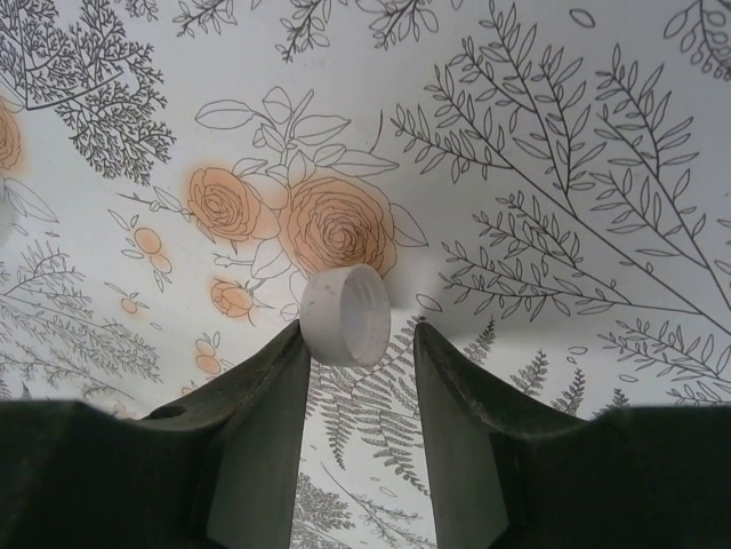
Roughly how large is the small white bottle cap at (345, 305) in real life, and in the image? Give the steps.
Actual size ≈ 2.9 cm
Opposite edges: (345, 268), (345, 365)
Apparent size = 365 − 268 = 97 px
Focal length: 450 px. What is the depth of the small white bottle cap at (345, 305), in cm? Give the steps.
Distance = focal length × actual size / apparent size = 450 × 2.9 / 97 = 13.5 cm
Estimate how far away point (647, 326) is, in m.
0.123
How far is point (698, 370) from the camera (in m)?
0.124
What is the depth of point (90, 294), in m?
0.202
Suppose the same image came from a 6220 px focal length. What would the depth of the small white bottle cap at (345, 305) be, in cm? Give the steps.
Distance = focal length × actual size / apparent size = 6220 × 2.9 / 97 = 186.0 cm
